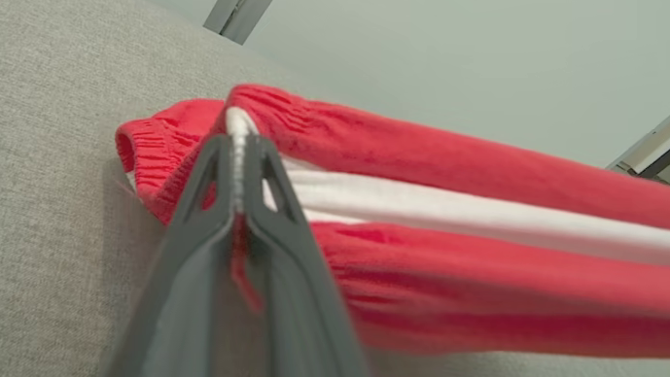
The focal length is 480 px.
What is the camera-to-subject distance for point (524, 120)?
1090 millimetres

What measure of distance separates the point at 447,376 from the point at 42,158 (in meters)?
0.25

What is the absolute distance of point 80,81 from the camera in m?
0.25

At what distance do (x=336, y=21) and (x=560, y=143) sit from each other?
0.64 metres

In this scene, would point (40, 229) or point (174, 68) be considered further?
point (174, 68)

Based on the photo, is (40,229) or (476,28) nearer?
(40,229)

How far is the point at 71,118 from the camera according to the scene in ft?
0.75

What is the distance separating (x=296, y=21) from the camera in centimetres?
76.8

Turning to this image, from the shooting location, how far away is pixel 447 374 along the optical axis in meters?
0.30

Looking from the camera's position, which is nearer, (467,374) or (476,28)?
(467,374)

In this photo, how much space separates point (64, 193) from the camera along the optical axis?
199mm

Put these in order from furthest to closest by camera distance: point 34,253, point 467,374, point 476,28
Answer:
point 476,28
point 467,374
point 34,253

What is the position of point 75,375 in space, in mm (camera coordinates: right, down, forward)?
(-92, 69, 164)

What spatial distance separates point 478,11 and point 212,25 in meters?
0.46

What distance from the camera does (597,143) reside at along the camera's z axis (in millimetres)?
1209

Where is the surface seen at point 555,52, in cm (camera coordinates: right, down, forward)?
(41.1, -26.0, 97.8)

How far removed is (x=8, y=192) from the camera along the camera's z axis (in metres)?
0.18

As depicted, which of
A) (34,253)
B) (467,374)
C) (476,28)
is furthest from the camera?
(476,28)

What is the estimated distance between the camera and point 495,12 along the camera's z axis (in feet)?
2.85

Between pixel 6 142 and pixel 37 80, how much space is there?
0.175 ft

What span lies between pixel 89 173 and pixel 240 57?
23.7 centimetres

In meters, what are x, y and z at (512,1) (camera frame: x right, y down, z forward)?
(0.304, -0.324, 0.866)

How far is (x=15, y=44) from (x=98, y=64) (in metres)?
0.05
